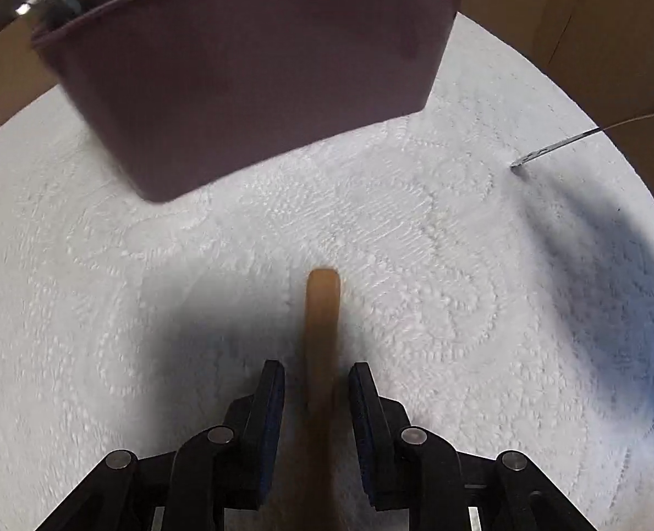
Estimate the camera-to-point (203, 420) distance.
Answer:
roughly 11.6 centimetres
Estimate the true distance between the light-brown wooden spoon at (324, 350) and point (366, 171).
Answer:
roughly 9.1 centimetres
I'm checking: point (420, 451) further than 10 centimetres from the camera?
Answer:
no
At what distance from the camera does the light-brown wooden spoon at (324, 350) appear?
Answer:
roughly 12.6 centimetres
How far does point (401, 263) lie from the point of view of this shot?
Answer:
roughly 14.6 centimetres
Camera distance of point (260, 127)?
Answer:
roughly 14.5 centimetres
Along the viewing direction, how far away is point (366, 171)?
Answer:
roughly 16.5 centimetres
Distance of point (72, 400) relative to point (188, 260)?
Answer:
roughly 8.8 centimetres
